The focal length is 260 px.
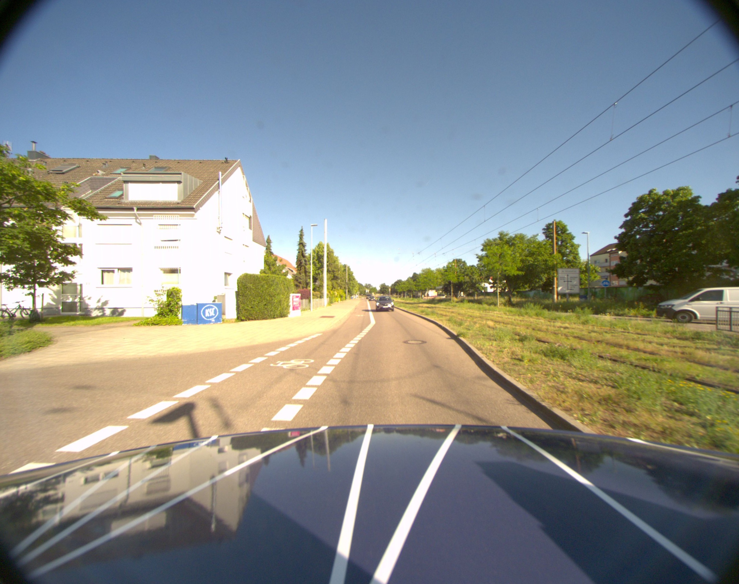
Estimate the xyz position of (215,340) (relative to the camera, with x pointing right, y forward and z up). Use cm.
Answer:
(-599, 999, -175)

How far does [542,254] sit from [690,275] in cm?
1261

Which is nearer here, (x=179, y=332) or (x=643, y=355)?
(x=643, y=355)

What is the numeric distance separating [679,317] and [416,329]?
14088mm

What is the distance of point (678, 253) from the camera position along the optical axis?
21068 mm

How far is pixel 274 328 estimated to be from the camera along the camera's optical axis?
1318cm

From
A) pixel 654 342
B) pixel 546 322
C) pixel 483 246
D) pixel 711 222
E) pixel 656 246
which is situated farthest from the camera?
pixel 483 246

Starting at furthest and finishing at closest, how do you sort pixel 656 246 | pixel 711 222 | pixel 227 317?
pixel 656 246 > pixel 711 222 > pixel 227 317

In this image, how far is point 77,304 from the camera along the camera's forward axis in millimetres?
17204

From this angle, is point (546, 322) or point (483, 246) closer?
point (546, 322)

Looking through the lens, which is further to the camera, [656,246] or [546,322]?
[656,246]

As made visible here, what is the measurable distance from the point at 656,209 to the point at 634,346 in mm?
22862

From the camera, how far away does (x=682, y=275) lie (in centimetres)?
2122

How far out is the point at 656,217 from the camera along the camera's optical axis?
22718mm

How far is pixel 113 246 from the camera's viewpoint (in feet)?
54.0

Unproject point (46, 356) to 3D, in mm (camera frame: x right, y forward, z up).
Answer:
(-9154, 7324, -1749)

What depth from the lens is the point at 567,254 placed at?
36.0 m

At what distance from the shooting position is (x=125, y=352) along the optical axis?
26.3ft

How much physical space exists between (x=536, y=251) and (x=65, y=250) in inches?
1611

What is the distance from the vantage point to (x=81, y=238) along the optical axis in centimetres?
1727

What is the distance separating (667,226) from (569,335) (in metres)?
19.8

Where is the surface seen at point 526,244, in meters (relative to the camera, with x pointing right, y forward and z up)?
(21.40, 35.78, 6.93)

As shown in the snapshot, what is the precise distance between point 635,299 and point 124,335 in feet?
146
